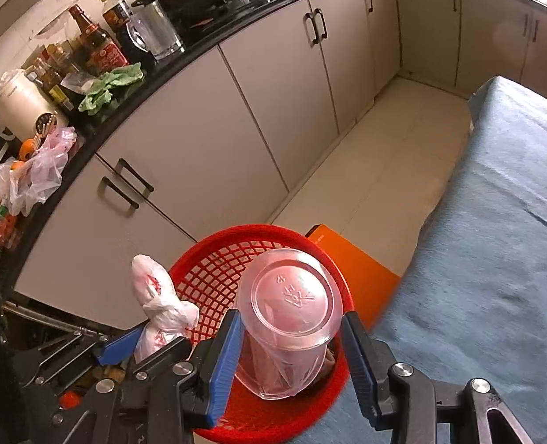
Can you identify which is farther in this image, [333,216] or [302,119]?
[333,216]

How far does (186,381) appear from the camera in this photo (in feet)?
0.23

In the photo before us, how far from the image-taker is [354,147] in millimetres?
1225

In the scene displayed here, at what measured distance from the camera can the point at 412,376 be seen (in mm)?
66

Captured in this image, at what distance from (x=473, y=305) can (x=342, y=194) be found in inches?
38.45

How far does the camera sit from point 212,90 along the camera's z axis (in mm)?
639

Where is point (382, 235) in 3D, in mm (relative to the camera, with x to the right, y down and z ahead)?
(415, 46, 978)

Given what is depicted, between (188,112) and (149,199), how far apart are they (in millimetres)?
242

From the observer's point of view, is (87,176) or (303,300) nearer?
(303,300)

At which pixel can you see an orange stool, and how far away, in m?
(351, 263), 0.404 m

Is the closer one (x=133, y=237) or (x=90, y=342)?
(x=90, y=342)

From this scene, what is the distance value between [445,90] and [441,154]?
1.916ft

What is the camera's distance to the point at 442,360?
0.16 meters

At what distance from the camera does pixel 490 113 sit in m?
0.25

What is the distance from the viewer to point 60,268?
1.666 feet

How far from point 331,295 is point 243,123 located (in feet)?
2.41

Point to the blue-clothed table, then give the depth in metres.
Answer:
(515, 229), 0.182 metres

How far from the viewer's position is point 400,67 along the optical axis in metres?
1.37

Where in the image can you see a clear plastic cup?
(290, 294)

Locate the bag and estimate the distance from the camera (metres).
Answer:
(158, 299), 0.176 metres

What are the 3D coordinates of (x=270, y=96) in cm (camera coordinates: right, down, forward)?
(-1.5, -40.0, 79.6)
